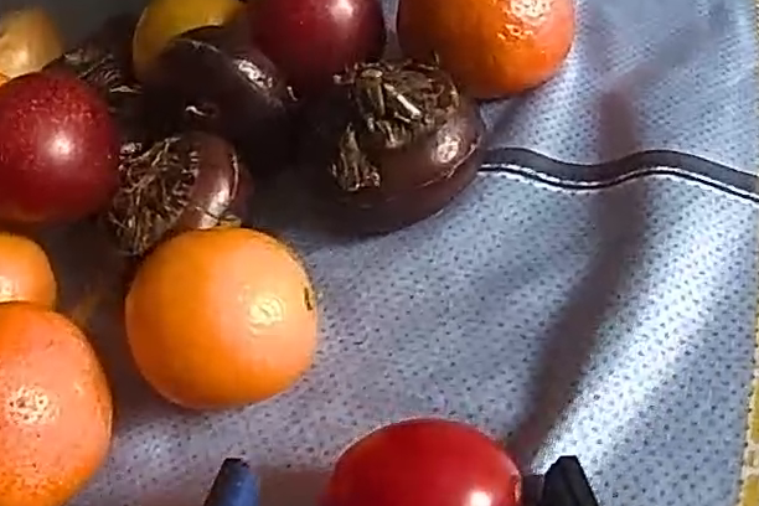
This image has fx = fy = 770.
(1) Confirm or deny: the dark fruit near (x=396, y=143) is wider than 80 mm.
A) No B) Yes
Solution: A
